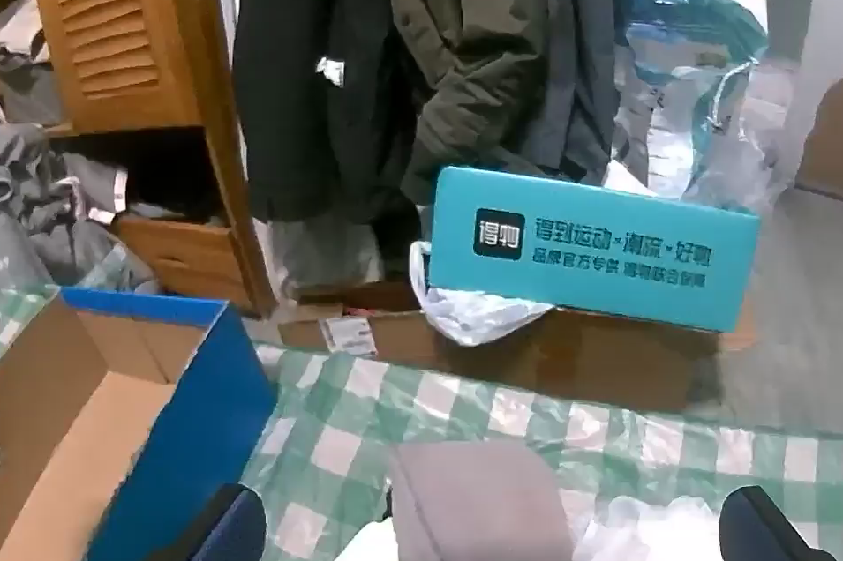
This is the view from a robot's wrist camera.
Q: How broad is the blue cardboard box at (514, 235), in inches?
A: About 5.1 inches.
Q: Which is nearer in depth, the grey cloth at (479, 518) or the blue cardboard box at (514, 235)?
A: The grey cloth.
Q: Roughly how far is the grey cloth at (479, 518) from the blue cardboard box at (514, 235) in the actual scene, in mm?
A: About 353 millimetres.
